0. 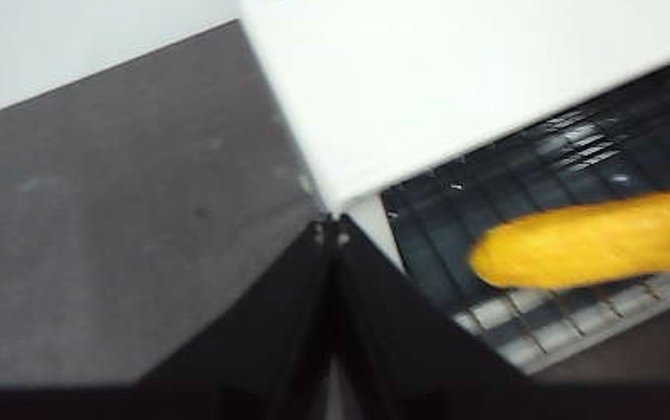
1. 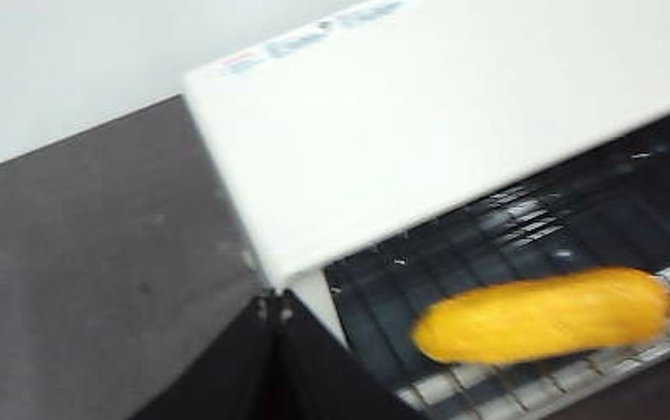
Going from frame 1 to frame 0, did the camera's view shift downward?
yes
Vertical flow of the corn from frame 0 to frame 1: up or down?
down
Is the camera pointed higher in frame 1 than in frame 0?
yes
